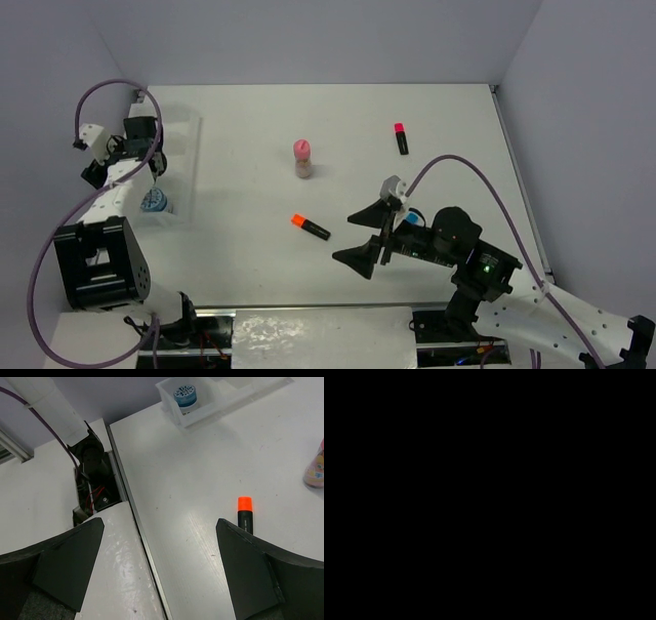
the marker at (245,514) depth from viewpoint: 376 millimetres
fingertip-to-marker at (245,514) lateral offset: right: 155 millimetres
